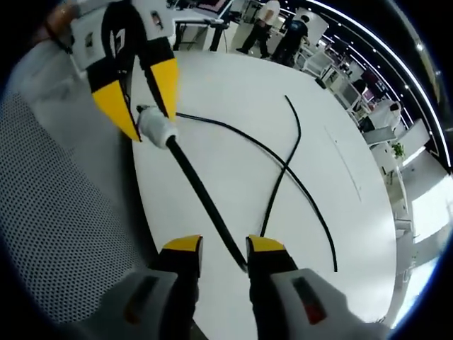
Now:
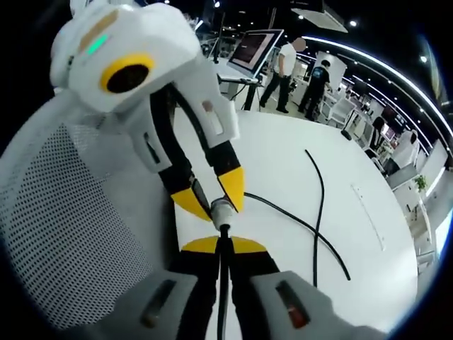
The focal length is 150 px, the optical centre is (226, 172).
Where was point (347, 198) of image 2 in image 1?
[320, 139]
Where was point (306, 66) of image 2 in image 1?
[283, 19]
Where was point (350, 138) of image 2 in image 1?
[324, 87]
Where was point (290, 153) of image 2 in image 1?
[257, 89]
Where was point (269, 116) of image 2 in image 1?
[237, 57]
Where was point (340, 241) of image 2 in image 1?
[314, 180]
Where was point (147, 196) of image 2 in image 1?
[105, 142]
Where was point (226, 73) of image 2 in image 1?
[189, 15]
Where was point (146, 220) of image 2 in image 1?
[104, 167]
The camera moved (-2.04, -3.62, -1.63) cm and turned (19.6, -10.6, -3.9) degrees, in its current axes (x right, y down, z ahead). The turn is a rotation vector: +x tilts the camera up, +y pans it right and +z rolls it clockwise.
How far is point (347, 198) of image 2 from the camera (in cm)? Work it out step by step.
Match in image 1: (320, 139)
Lens distortion: too large to triangulate
Depth ≈ 35.0 cm
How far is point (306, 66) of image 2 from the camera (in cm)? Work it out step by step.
Match in image 1: (283, 19)
Lens distortion: too large to triangulate
Depth ≈ 373.2 cm
